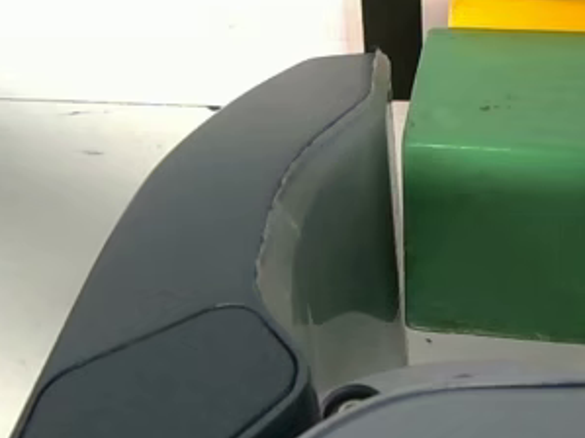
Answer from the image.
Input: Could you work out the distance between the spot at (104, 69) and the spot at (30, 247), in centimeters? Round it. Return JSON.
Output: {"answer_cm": 9}
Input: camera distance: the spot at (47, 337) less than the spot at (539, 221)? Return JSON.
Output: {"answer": false}
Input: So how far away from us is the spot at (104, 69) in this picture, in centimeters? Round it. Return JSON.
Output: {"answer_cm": 26}
